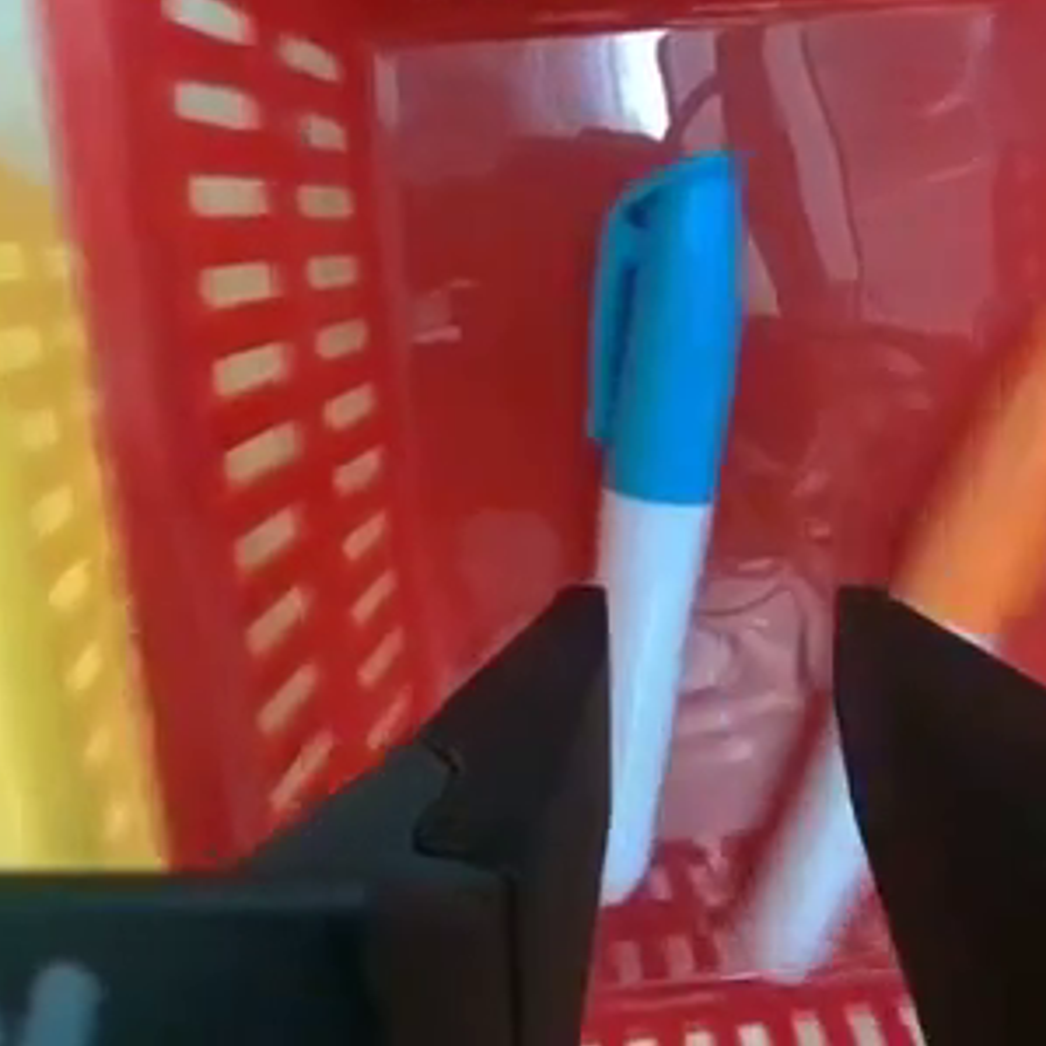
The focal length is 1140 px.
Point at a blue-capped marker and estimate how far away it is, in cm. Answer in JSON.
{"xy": [666, 278], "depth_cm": 12.1}
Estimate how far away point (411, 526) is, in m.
0.132
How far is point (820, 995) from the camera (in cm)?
14.4
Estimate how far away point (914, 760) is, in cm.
8.3
